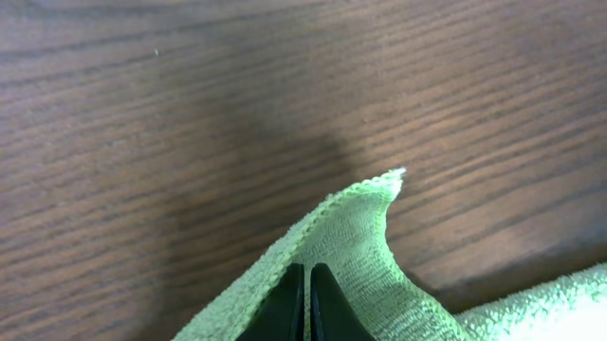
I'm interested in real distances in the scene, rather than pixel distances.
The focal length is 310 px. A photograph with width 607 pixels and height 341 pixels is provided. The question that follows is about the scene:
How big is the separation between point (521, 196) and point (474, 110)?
0.143 feet

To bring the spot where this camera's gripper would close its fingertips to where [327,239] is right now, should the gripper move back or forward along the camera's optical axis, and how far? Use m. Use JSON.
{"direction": "forward", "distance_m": 0.018}

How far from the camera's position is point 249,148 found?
5.12 inches

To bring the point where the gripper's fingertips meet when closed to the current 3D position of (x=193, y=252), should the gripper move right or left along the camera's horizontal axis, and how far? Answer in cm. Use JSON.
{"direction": "left", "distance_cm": 4.2}

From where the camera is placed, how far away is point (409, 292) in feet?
0.366

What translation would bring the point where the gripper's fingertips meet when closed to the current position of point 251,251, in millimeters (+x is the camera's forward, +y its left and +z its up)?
(22, 20, 3)

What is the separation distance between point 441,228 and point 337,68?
0.085 meters

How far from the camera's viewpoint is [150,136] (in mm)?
128

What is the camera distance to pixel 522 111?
146mm

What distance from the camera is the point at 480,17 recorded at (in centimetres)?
16.1

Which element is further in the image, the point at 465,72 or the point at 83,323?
the point at 465,72

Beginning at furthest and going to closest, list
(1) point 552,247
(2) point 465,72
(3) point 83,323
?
(2) point 465,72, (1) point 552,247, (3) point 83,323

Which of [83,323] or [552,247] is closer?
[83,323]

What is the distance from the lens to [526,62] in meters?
0.155

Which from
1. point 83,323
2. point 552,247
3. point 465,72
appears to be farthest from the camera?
point 465,72

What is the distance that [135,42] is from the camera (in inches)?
5.56

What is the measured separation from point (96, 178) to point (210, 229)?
51mm

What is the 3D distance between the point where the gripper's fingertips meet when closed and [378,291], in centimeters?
3.4

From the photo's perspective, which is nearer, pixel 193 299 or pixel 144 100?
pixel 193 299

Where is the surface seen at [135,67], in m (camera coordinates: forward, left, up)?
(0.137, 0.077, 0.047)

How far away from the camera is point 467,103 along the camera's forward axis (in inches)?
5.69

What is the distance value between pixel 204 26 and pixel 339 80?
0.069 meters

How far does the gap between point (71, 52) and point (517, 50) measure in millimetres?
215

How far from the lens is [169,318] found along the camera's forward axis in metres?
0.109

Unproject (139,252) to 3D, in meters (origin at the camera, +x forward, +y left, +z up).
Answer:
(0.115, 0.062, -0.030)

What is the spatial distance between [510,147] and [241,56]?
0.131 metres

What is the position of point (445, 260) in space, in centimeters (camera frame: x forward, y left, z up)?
(12.2, -5.5, -3.6)
